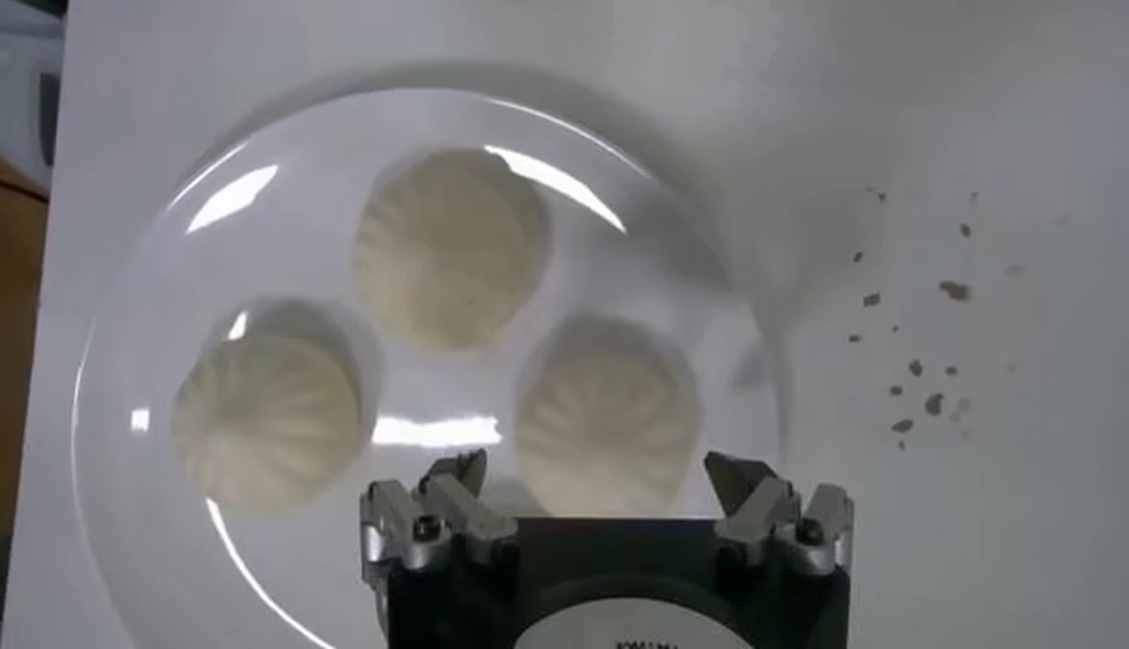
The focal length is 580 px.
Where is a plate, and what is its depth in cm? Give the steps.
Location: (221, 581)
Endpoints: (75, 480), (705, 236)
Size in the image = sqrt((705 - 75)**2 + (480 - 236)**2) = 676 px
Actual size ~ 30.1 cm
Depth = focal length * actual size / size in the image = 580 * 30.1 / 676 = 25.8 cm
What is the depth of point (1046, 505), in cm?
28.7
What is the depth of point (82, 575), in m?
0.29
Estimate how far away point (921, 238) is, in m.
0.28
